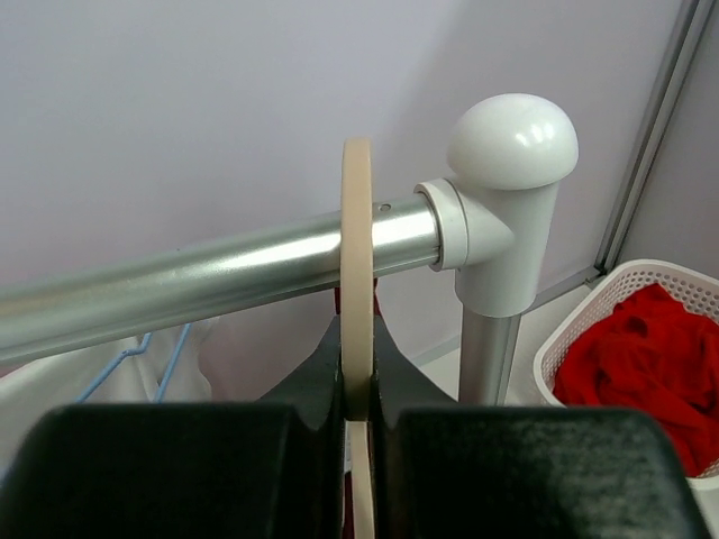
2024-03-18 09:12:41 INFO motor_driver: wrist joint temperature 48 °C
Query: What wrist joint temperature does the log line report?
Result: 48 °C
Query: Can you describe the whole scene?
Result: Two dark gripper fingers are in the foreground, with a thin beige piece upright between them. Behind it, a silver metal bar joins a post at a white rounded fitting, and a basket of red cloth sits to the right. The walls are pale, and some blue and white items hang below the bar on the left.
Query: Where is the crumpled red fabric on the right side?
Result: In the white basket
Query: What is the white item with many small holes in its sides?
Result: A plastic basket
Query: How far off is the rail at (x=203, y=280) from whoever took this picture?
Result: approx. 0.105 meters
